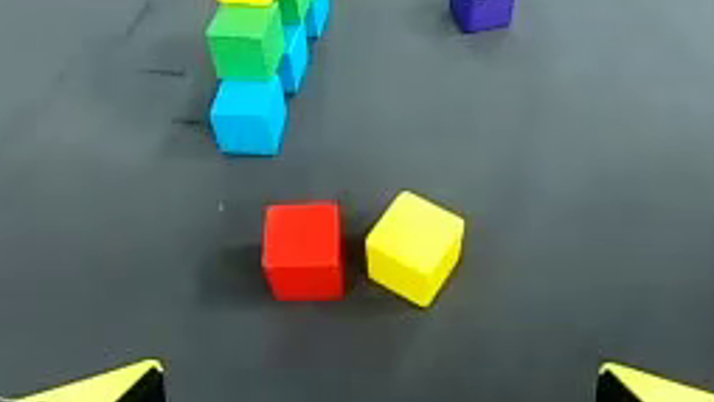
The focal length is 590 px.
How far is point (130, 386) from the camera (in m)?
0.092
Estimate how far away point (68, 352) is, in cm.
23.6
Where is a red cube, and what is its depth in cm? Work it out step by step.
Position in the image: (304, 257)
Edges: (303, 206), (303, 299)
Span in pixels = 299 - 206 = 93 px
Actual span ≈ 4.0 cm
Depth = focal length * actual span / span in pixels = 590 * 4.0 / 93 = 25.4 cm
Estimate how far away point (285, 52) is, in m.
0.314
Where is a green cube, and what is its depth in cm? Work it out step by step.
Position in the image: (243, 32)
Edges: (209, 42), (282, 42)
Span in pixels = 282 - 209 = 73 px
Actual span ≈ 3.6 cm
Depth = focal length * actual span / span in pixels = 590 * 3.6 / 73 = 29.1 cm
